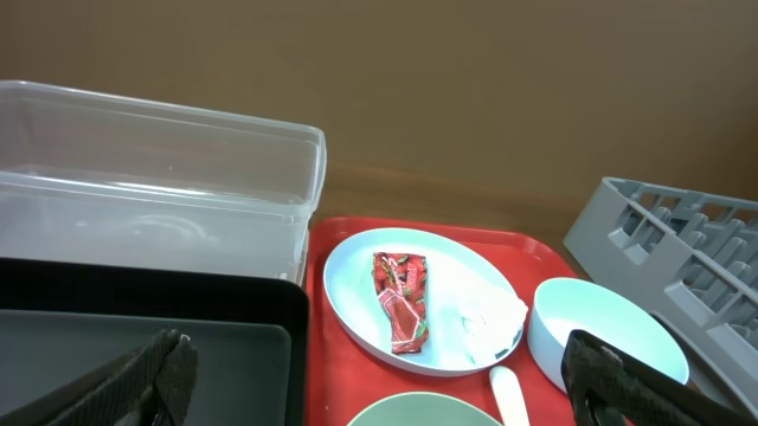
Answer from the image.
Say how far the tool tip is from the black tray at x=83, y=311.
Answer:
28.7cm
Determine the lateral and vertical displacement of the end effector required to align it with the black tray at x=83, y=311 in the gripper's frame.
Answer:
21.7cm to the left, 11.5cm down
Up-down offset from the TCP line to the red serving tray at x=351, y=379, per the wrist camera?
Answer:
15.8cm down
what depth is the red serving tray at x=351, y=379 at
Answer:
27.8cm
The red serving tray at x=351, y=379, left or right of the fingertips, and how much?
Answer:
2.0cm to the left
